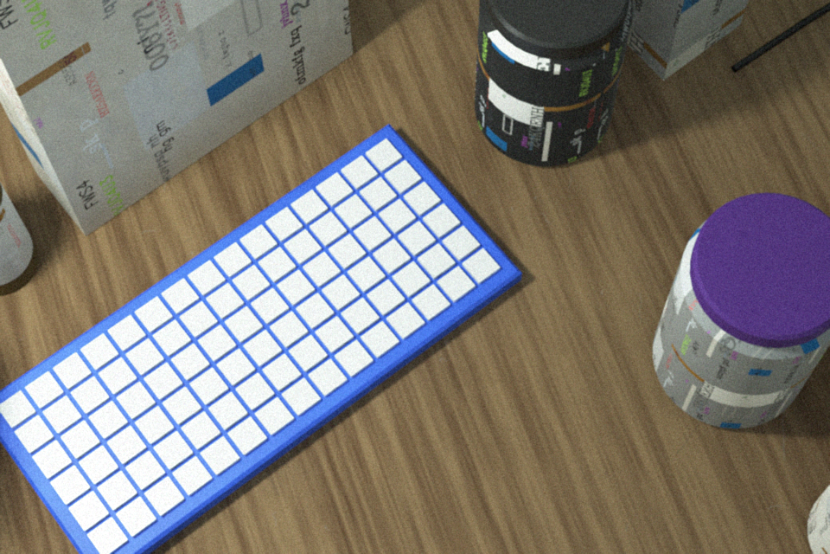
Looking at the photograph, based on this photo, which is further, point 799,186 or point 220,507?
point 799,186

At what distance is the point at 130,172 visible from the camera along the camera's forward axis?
3.033ft

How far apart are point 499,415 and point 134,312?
0.732 feet

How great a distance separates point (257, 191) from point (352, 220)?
6.9 centimetres

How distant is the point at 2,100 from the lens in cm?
87.2

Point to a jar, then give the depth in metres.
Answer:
(747, 311), 0.773 metres

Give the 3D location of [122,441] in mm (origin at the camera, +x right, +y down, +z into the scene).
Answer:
(-166, 94, 875)

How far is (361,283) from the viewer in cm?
91.3

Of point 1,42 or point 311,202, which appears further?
point 311,202

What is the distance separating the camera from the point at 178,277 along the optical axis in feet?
3.017

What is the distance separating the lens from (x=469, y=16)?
1.008 metres

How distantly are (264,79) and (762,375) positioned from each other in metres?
0.352

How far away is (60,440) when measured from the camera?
879 mm

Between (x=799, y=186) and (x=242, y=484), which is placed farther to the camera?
(x=799, y=186)

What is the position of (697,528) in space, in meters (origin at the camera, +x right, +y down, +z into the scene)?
(0.159, 0.142, 0.869)

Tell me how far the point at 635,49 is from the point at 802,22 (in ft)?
0.364

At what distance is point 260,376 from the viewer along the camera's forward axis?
890 mm

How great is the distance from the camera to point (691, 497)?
34.50 inches
